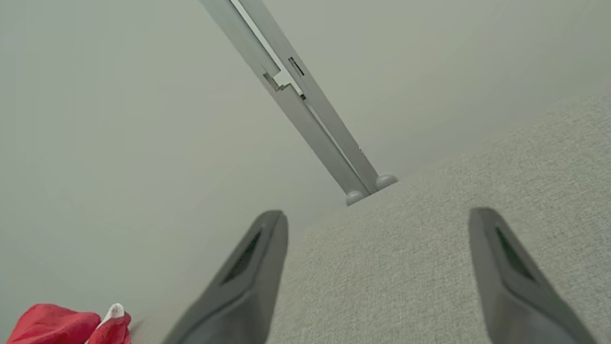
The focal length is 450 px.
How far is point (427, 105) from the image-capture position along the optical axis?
2.425 ft

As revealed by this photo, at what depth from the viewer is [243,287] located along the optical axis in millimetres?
86

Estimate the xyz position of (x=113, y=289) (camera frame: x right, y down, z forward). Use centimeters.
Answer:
(-41.1, 25.5, 102.7)

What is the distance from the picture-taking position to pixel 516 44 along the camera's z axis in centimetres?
67.2

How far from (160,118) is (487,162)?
23.91 inches

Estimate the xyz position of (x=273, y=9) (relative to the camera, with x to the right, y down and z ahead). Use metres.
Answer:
(-0.047, -0.248, 0.715)

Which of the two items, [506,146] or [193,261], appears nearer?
[506,146]

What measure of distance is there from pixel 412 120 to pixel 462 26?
0.548 feet

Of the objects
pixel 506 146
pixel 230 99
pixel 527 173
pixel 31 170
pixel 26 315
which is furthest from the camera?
pixel 31 170

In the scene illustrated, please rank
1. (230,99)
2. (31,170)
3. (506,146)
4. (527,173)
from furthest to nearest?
(31,170), (230,99), (506,146), (527,173)

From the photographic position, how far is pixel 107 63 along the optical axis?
31.49 inches

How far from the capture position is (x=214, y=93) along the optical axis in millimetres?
793

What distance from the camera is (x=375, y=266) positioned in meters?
0.359

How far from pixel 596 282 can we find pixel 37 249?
106.0cm

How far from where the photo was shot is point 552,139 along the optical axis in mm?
355

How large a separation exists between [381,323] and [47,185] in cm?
83.4

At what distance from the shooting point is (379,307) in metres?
0.313

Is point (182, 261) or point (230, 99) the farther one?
point (182, 261)

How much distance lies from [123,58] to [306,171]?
356 mm

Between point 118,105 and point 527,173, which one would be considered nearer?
point 527,173

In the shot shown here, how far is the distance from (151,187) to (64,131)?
0.578 ft

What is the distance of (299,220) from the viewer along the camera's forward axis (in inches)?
34.58

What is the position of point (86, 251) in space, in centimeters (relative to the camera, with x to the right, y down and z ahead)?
(-44.7, 16.6, 98.9)
